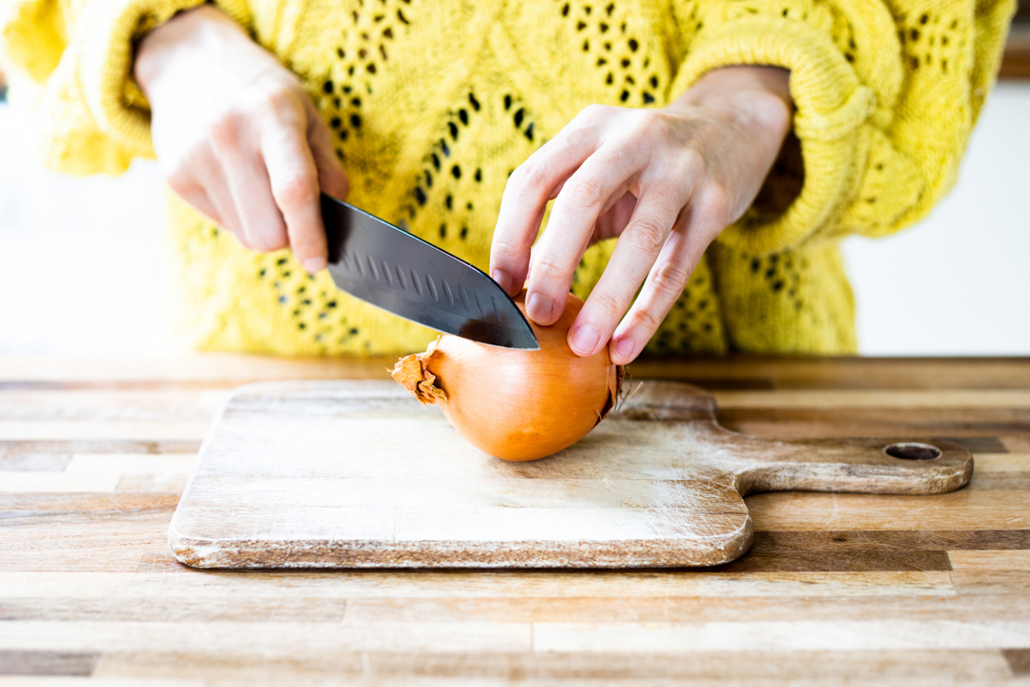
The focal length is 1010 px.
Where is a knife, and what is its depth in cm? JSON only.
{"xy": [419, 281], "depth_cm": 48.6}
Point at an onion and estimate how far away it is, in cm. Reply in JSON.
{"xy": [516, 389], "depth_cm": 46.2}
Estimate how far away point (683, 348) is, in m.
0.67
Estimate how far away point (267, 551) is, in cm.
43.8
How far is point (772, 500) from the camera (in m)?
0.49
